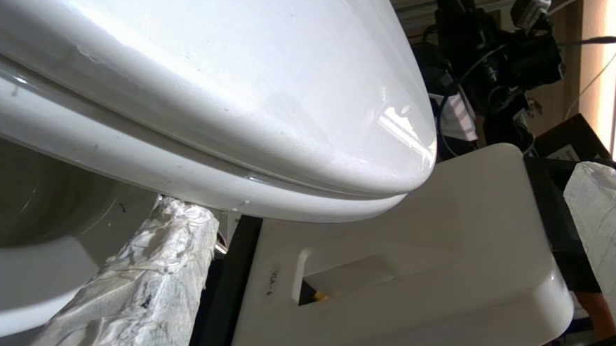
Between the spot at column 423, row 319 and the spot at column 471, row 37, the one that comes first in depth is the spot at column 423, row 319.
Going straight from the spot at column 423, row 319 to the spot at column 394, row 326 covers 20 millimetres.
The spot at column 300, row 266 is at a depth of 391 millimetres.
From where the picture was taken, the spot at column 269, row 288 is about 388 millimetres away.
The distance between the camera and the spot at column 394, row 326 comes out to 291 millimetres.
